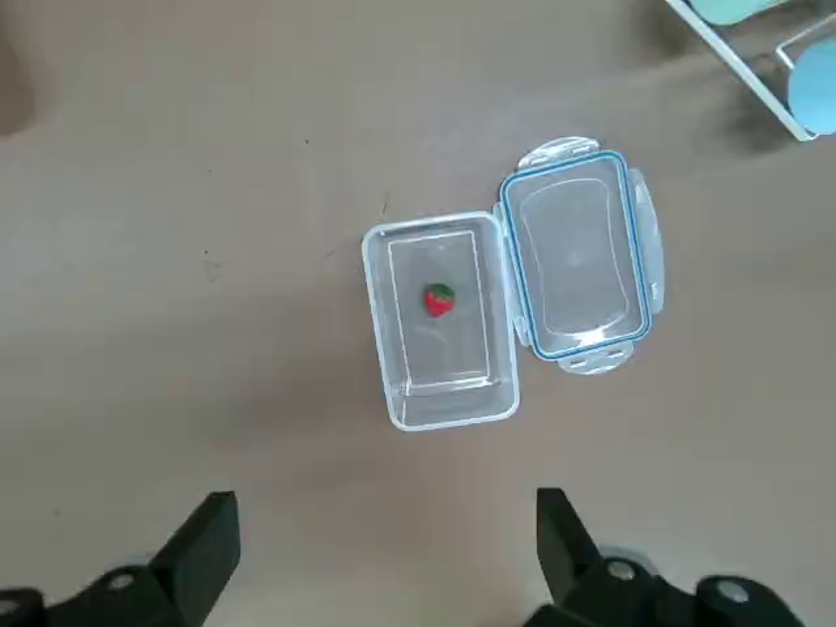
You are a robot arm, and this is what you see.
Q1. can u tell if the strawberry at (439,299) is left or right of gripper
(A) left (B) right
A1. (B) right

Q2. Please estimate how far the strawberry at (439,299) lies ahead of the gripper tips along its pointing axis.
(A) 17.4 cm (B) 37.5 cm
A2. (B) 37.5 cm

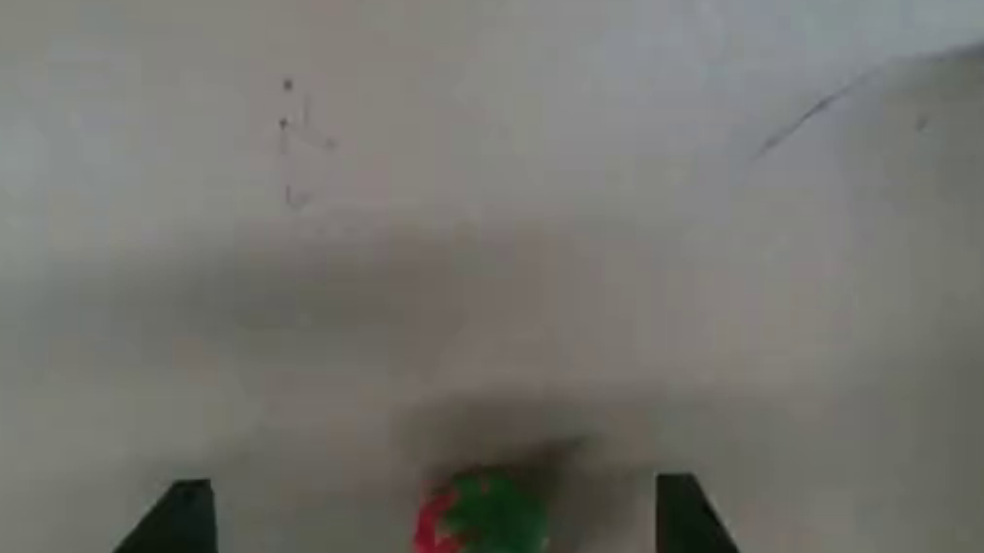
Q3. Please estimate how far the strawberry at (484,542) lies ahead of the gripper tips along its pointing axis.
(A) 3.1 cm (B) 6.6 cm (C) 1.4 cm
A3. (C) 1.4 cm

